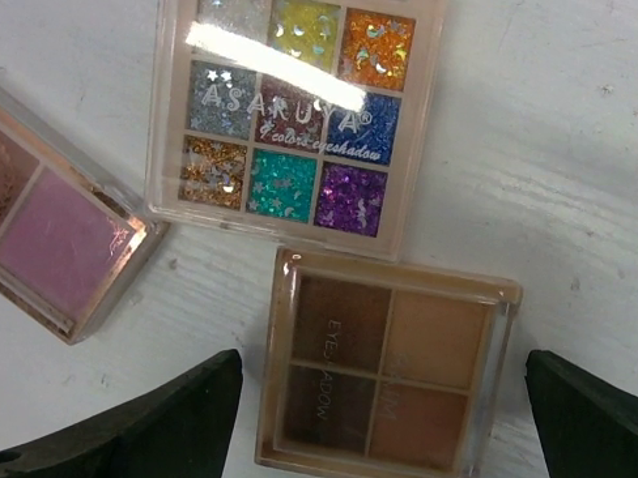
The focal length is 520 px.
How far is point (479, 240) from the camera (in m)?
0.142
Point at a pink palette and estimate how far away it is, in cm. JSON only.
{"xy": [43, 221], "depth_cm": 14.4}
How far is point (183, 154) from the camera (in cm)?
13.9
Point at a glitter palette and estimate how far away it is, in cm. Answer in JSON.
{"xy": [298, 103], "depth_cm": 13.3}
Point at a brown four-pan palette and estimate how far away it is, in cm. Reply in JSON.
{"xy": [386, 371], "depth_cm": 14.9}
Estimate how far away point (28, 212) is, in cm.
14.4
